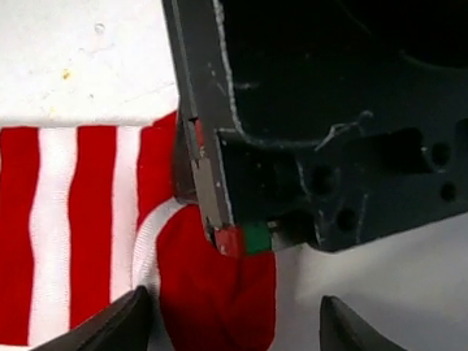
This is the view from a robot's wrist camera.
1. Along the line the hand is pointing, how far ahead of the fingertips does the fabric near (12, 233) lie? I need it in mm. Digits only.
38
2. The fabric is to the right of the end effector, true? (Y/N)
N
